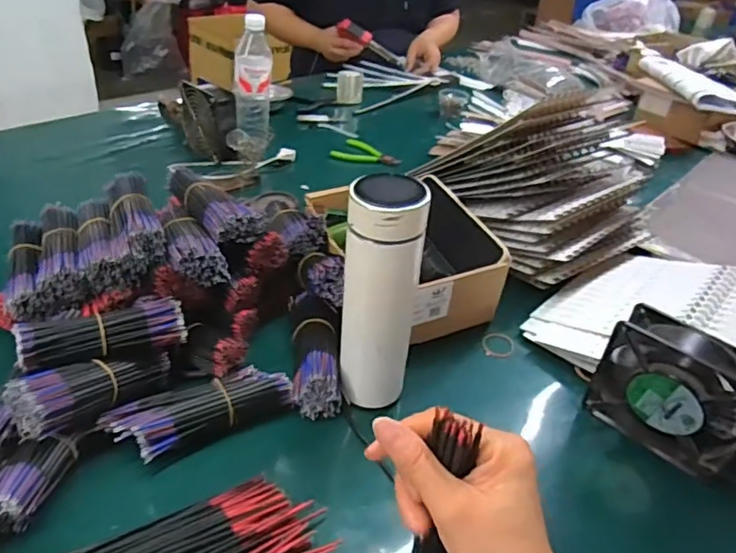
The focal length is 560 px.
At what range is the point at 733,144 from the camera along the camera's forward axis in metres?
1.20

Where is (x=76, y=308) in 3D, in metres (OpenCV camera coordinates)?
(-0.290, 0.032, 0.530)

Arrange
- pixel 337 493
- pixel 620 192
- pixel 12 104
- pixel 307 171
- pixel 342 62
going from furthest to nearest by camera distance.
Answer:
pixel 12 104, pixel 342 62, pixel 307 171, pixel 620 192, pixel 337 493

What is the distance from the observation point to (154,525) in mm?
419

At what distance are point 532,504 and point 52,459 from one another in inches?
14.53

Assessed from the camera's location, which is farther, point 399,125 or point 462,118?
point 399,125

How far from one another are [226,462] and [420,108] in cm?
99.1

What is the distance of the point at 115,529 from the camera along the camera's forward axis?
1.383 feet

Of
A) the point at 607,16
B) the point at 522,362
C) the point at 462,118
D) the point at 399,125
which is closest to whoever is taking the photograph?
the point at 522,362

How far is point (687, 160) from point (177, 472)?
1.18m

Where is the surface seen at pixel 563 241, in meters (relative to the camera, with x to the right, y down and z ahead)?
(0.231, -0.042, 0.705)

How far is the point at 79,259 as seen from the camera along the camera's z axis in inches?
20.41

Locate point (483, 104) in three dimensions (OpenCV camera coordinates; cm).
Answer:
(21.4, -32.6, 109.8)

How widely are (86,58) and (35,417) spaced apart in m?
1.67

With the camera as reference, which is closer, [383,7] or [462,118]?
[462,118]

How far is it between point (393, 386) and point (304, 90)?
1.07 metres

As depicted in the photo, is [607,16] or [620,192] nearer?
[620,192]

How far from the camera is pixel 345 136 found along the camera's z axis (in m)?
1.09

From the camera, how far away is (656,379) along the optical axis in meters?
0.52

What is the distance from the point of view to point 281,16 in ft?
4.69

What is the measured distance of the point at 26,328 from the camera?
1.513 feet

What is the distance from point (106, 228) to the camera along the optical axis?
55.4 cm

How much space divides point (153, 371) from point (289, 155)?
0.54 meters
